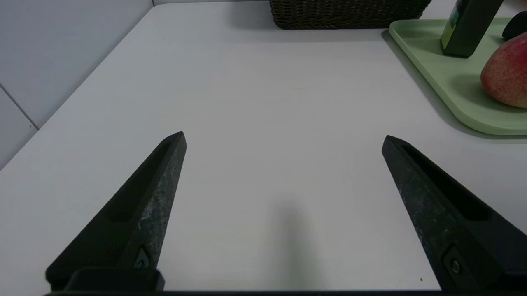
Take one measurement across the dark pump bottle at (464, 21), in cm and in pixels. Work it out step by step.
True size ≈ 4.7 cm
Edge pixels: (451, 14), (484, 33)
Size in pixels = √((484 - 451)² + (33 - 14)²) = 38 px
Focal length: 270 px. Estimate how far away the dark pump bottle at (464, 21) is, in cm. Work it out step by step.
Distance = focal length · true size / size in pixels = 270 · 4.7 / 38 = 33.4 cm
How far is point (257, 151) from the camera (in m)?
0.24
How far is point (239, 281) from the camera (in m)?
0.16
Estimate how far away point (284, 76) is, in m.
0.33
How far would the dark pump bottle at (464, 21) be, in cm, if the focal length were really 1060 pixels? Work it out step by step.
Distance = focal length · true size / size in pixels = 1060 · 4.7 / 38 = 131.1 cm
